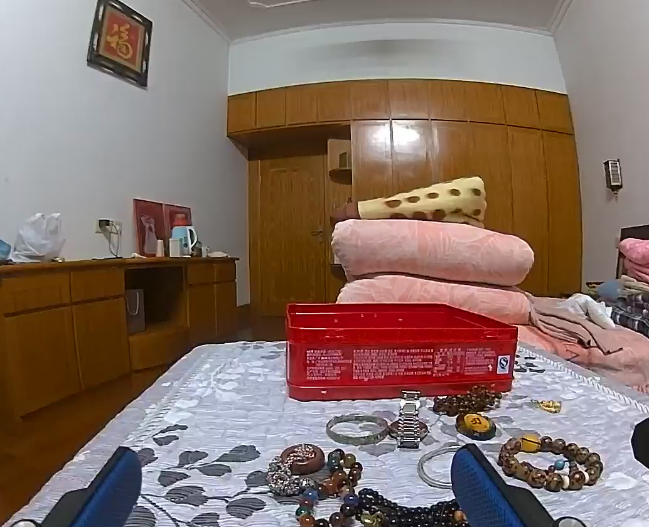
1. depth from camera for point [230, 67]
About 13.1 feet
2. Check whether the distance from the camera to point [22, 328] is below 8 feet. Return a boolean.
True
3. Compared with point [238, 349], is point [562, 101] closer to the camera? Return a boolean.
False
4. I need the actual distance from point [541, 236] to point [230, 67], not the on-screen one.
About 12.3 feet
